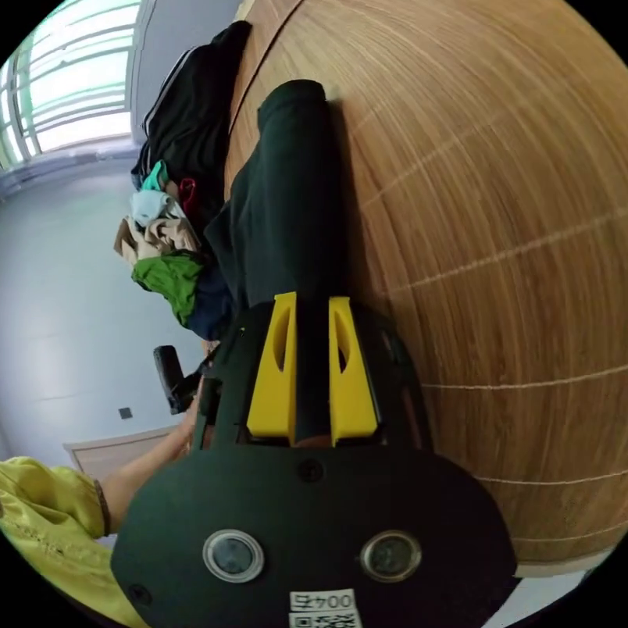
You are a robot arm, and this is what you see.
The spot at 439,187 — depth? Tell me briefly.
About 98 millimetres.

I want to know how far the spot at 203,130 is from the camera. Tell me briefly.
Around 404 millimetres.

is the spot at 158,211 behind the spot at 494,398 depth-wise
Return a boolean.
True

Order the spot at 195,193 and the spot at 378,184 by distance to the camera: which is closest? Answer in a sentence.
That would be the spot at 378,184.

